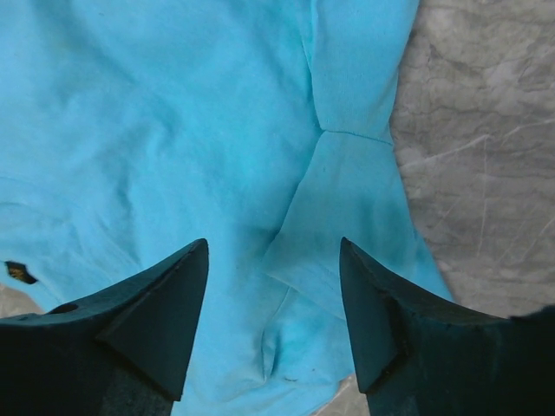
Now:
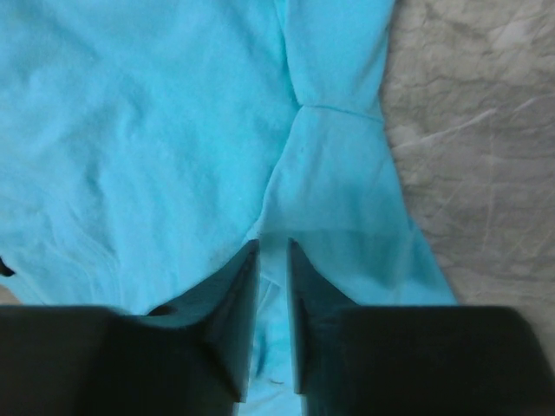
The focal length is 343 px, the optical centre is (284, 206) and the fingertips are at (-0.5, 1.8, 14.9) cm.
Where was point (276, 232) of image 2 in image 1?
[297, 242]
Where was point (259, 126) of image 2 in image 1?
[285, 148]
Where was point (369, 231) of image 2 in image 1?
[379, 240]
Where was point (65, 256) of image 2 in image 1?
[90, 264]
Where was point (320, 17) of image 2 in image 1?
[342, 55]
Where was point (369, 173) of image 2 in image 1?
[381, 189]
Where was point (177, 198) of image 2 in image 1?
[204, 211]
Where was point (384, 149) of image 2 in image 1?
[393, 168]
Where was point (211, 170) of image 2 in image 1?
[237, 186]
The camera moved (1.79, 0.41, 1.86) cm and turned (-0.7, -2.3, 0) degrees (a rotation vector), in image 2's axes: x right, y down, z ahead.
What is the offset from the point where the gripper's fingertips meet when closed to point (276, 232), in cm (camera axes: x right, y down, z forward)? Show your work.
Match in image 1: (297, 242)
Lens distortion: small
Without the rotation = (297, 242) rotated by (0.7, 2.3, 0) degrees = (311, 238)
Shift in x = 311 − 276 = 35 px
Pixels from centre = 311 − 284 = 27 px
Depth = (focal length × move right − pixels from centre × move ahead) / shift = (343 × 1.79 − 27 × 1.86) / 35 = (613.97 − 50.22) / 35 = 563.75 / 35 = 16.1 cm
Right of the camera = (x − centre x) × depth / focal length = (276 − 284) × 16.1 / 343 = -0.4 cm
Down from the camera = (y − centre y) × depth / focal length = (232 − 206) × 16.1 / 343 = 1.2 cm
From the fingertips = (right, down, depth) − fingertips = (-0.4, 1.2, 16.1) − (-0.5, 1.8, 14.9) = (0.1, -0.6, 1.2) cm
Would the fingertips close on that exact spot? maybe
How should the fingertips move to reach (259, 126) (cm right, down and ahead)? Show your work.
Match in image 1: (285, 148)
Lens distortion: small
Without the rotation = (285, 148) rotated by (0.7, 2.3, 0) degrees = (299, 144)
Shift in x = 299 − 259 = 40 px
Pixels from centre = 299 − 284 = 15 px
Depth = (focal length × move right − pixels from centre × move ahead) / shift = (343 × 1.79 − 15 × 1.86) / 40 = (613.97 − 27.9) / 40 = 586.07 / 40 = 14.7 cm
Right of the camera = (x − centre x) × depth / focal length = (259 − 284) × 14.7 / 343 = -1.1 cm
Down from the camera = (y − centre y) × depth / focal length = (126 − 206) × 14.7 / 343 = -3.4 cm
From the fingertips = (right, down, depth) − fingertips = (-1.1, -3.4, 14.7) − (-0.5, 1.8, 14.9) = (-0.6, -5.2, -0.2) cm
Would the fingertips close on that exact spot? no
